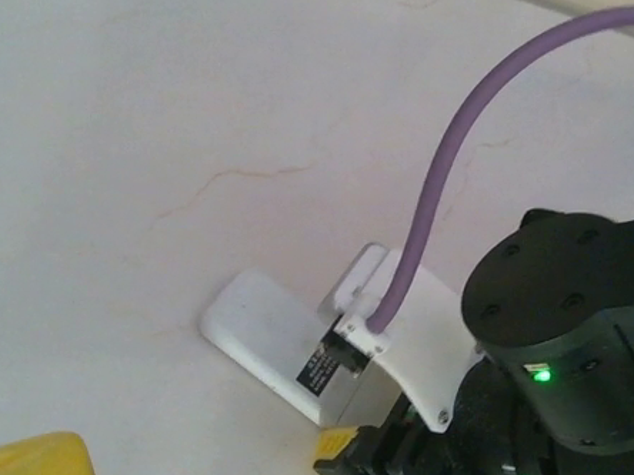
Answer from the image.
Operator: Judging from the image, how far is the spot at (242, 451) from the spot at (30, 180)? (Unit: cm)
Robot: ~19.9 cm
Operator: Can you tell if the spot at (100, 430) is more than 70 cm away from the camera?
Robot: No
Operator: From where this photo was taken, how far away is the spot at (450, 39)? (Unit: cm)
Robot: ~56.7 cm
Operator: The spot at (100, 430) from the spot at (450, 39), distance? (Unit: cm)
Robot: ~47.6 cm
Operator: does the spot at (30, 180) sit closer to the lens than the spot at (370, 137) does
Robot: Yes
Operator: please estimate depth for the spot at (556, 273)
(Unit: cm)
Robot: ~16.7 cm
